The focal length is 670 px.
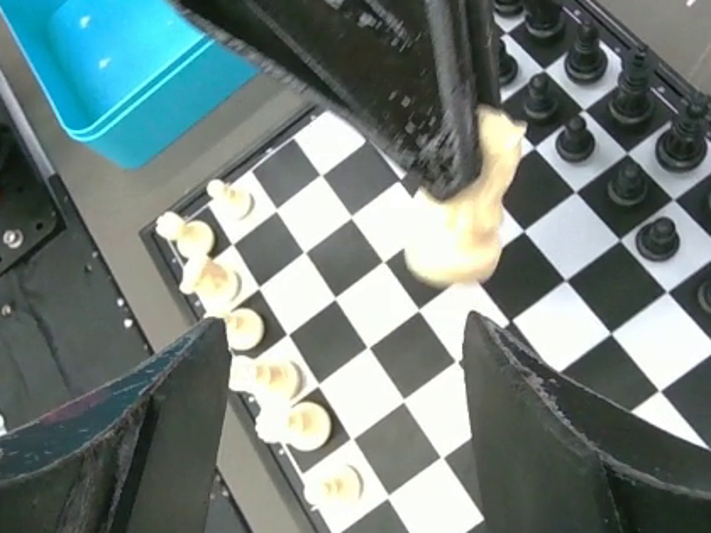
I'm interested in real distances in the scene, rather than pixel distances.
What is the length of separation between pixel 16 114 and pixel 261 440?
0.349 metres

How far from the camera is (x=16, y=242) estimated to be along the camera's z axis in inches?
19.19

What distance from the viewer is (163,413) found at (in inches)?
3.80

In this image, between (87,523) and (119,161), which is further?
(119,161)

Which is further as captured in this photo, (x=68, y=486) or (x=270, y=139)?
(x=270, y=139)

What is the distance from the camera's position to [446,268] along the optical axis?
16.1 centimetres

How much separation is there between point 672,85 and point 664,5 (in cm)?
6.9

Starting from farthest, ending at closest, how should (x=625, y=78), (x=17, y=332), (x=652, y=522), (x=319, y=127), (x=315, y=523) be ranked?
(x=17, y=332), (x=319, y=127), (x=315, y=523), (x=625, y=78), (x=652, y=522)

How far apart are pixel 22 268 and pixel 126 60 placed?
17.5 centimetres

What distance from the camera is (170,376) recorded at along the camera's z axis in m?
0.105

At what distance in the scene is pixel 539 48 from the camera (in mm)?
389

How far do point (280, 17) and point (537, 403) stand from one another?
0.314 ft

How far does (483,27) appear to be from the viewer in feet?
0.448

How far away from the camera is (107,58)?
0.515 meters

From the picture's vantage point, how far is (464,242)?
0.157 meters

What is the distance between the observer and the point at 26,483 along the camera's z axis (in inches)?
2.42

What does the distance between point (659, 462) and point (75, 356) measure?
1.448 ft

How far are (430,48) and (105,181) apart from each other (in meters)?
0.411

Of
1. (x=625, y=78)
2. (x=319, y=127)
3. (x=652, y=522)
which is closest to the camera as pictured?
(x=652, y=522)

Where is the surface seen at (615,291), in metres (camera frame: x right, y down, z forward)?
(0.135, 0.013, 0.342)

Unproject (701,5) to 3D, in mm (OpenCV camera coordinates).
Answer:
(208, -157, 387)

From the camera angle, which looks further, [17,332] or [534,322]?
[17,332]

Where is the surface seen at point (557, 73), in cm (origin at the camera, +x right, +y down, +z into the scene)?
(11.8, -11.3, 38.2)
